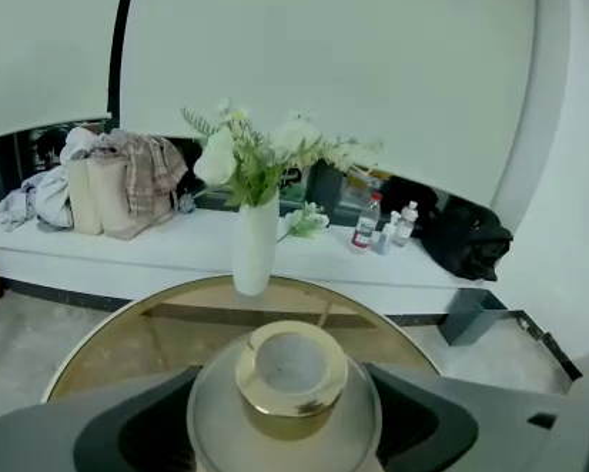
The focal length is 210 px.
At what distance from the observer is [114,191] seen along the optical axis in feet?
1.674

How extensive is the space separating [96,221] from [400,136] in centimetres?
111.6

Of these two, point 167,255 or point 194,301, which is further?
point 167,255

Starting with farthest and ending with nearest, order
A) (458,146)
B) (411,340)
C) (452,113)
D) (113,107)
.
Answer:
(458,146)
(452,113)
(113,107)
(411,340)

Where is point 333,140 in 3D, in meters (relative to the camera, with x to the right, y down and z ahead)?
(0.140, -0.351, 0.765)

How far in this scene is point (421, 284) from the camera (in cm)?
87.5

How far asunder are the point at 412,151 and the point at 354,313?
0.729 meters

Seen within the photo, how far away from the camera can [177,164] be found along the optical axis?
2.270ft

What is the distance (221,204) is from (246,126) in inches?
28.01

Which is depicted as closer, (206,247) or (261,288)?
(261,288)

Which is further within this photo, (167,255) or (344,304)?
(167,255)

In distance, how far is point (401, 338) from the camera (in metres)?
0.375

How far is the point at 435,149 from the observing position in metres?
0.817

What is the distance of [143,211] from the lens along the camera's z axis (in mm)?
579

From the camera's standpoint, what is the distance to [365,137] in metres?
0.771

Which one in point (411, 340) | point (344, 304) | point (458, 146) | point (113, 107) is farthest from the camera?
point (458, 146)

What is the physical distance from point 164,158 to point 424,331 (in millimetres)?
1440

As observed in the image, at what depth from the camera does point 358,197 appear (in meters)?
1.322

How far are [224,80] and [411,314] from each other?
1.277 metres

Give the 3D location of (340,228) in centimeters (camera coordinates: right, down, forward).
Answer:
(21.0, -3.5, 98.7)

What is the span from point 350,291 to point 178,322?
0.652 metres

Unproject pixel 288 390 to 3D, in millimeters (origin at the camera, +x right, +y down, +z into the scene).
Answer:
(-2, 58, 69)

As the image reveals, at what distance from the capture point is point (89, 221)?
0.534m
